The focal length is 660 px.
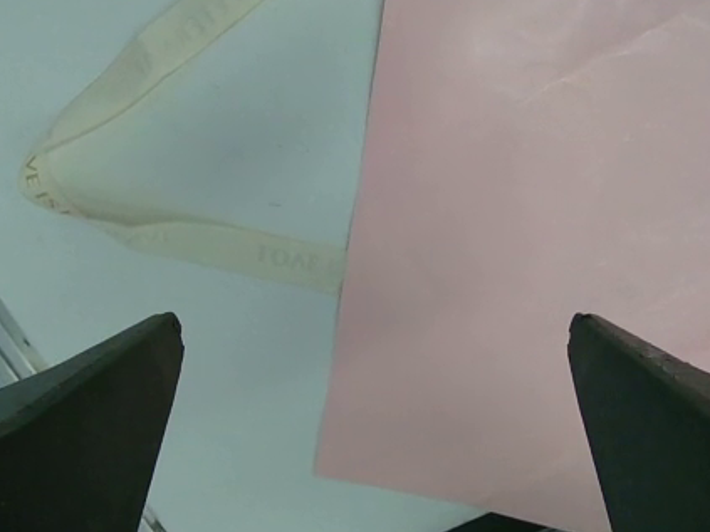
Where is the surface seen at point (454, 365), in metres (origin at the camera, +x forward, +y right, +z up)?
(0.356, 0.054, -0.053)

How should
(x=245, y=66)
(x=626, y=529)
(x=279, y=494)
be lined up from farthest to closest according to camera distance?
(x=279, y=494)
(x=245, y=66)
(x=626, y=529)

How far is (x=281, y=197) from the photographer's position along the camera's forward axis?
344 millimetres

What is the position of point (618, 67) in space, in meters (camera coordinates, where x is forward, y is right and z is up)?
(0.304, 0.125, 0.094)

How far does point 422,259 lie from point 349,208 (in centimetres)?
4.6

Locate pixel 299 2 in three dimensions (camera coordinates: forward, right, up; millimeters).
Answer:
(317, -27, 127)

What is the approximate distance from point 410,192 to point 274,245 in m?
0.078

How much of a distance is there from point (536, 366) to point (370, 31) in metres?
0.193

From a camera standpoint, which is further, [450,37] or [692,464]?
[450,37]

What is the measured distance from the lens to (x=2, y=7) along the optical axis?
33.6cm

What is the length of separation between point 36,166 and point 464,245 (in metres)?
0.231

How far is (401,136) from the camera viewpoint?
0.327 meters

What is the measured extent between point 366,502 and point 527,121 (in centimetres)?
23.3

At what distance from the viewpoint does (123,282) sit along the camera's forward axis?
0.369 metres

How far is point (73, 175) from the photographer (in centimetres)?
35.5

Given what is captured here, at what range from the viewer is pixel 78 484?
10.2 cm

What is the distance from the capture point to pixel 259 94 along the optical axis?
0.331 m

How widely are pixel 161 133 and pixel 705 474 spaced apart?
312mm

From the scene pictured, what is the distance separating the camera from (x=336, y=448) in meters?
0.379

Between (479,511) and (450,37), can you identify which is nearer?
(450,37)

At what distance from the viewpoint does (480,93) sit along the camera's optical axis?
31.6 centimetres

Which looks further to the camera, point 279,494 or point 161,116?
point 279,494

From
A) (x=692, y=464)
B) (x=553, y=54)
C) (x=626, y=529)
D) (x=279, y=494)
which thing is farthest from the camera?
(x=279, y=494)
